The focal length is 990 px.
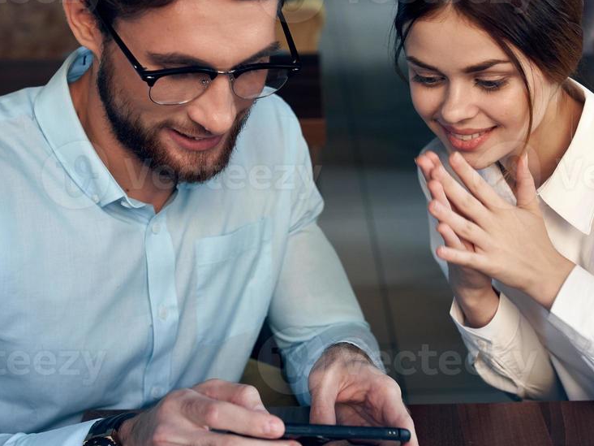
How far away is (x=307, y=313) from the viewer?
1.62m

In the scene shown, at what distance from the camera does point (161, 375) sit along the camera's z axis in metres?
1.52

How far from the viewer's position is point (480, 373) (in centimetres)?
159

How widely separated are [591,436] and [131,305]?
673 mm

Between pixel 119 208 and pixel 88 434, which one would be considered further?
pixel 119 208

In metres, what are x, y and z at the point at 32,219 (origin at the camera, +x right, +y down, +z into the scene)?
(-0.36, 0.00, 1.38)

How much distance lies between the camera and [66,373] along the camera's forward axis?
145 centimetres

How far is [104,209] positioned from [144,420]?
40 cm

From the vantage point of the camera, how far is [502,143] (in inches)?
60.5

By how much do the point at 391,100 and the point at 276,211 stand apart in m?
4.15

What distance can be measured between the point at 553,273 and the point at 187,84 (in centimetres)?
55

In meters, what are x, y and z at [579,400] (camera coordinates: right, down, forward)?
(0.38, 0.24, 1.33)

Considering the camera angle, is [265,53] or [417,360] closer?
[265,53]

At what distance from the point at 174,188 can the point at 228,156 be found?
6.0 inches

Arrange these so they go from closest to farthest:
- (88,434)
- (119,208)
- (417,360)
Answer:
(88,434) < (119,208) < (417,360)

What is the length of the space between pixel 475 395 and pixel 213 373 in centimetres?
132

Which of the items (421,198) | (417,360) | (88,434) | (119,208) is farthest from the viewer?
(421,198)

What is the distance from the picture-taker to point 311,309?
5.32ft

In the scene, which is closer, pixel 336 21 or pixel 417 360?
pixel 417 360

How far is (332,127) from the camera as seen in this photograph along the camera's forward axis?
17.0 feet

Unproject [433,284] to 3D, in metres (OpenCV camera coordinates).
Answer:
(0.49, 0.22, 3.51)

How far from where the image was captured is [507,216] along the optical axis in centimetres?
130

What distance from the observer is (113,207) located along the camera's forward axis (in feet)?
4.71
